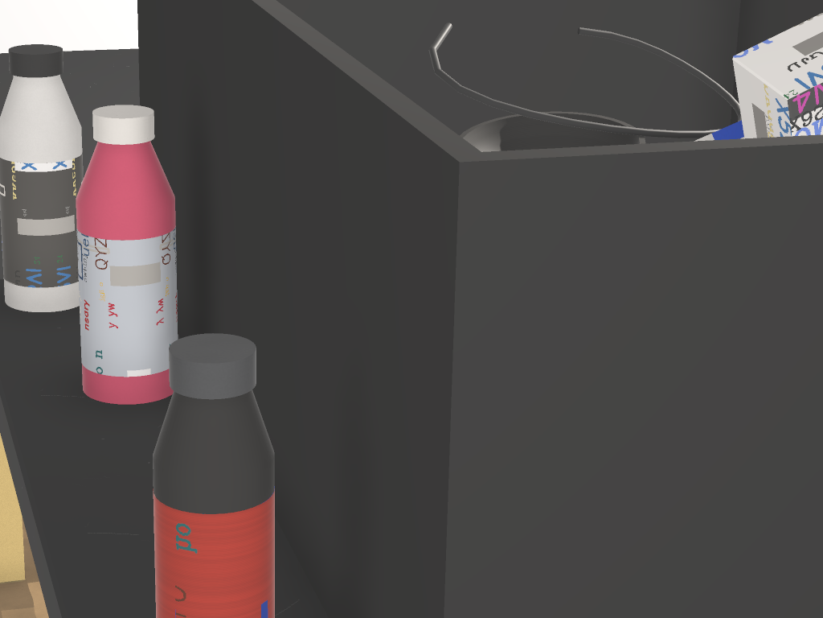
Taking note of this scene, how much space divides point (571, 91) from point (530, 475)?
2.101ft

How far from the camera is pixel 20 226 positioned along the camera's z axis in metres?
1.037

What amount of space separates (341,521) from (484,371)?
0.530ft

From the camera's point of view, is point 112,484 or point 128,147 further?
point 128,147

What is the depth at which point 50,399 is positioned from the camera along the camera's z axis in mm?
927

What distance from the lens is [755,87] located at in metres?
0.715

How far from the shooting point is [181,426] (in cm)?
62.4

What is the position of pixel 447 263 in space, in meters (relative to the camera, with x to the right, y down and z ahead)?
(0.011, -0.013, 0.538)

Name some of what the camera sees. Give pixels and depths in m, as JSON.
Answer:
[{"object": "bottle", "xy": [126, 261], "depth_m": 0.898}]

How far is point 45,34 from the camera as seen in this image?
3.240 metres

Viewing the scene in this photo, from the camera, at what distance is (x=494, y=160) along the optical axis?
0.523 metres

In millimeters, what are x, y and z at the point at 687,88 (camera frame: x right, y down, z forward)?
(180, -144, 1192)

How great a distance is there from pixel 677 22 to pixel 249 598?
646 mm

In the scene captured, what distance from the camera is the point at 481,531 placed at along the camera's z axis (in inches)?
22.11

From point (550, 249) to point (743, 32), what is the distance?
0.686 meters

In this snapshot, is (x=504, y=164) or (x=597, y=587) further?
(x=597, y=587)

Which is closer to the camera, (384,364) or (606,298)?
(606,298)

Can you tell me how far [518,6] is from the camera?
1139 millimetres
